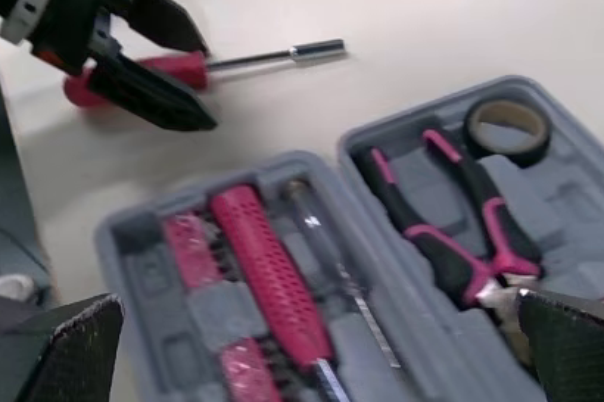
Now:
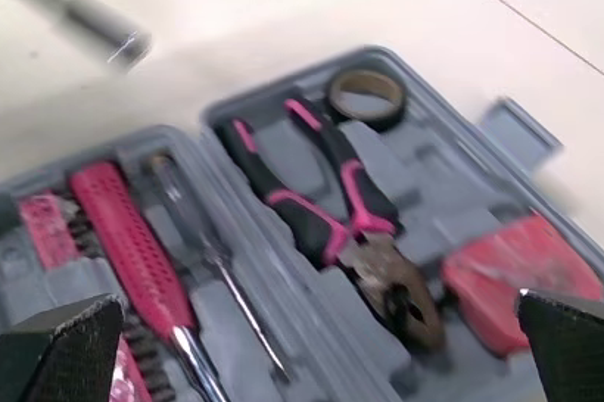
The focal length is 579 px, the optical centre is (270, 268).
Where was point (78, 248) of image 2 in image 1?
[219, 270]
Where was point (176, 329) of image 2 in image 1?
[315, 359]
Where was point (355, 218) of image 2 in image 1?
[497, 258]
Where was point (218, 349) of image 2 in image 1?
[357, 384]
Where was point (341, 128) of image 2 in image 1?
[481, 162]
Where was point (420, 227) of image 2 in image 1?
[565, 271]
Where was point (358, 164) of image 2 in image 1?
[499, 200]
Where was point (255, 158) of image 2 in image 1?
[393, 188]
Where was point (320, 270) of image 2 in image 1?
[461, 309]
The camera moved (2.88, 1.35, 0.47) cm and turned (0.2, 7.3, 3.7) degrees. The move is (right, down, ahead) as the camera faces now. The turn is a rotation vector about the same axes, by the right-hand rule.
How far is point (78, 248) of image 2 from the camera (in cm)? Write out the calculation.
In image 1: (219, 270)
Lens distortion: small
With the camera's turn undone = (219, 270) rotated by (-0.2, -7.3, -3.7) degrees = (144, 278)
Disparity in x = 144 − 78 = 66 px
Pixels from centre = 144 − 270 = -126 px
Depth = (focal length × move right − pixels from centre × move ahead) / disparity = (579 × 2.88 − (-126) × 0.47) / 66 = (1667.52 − (-59.22)) / 66 = 1726.74 / 66 = 26.2 cm
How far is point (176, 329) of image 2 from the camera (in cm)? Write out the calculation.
In image 1: (315, 359)
Lens distortion: small
With the camera's turn undone = (315, 359) rotated by (-0.2, -7.3, -3.7) degrees = (247, 360)
Disparity in x = 247 − 176 = 71 px
Pixels from centre = 247 − 270 = -23 px
Depth = (focal length × move right − pixels from centre × move ahead) / disparity = (579 × 2.88 − (-23) × 0.47) / 71 = (1667.52 − (-10.81)) / 71 = 1678.33 / 71 = 23.6 cm
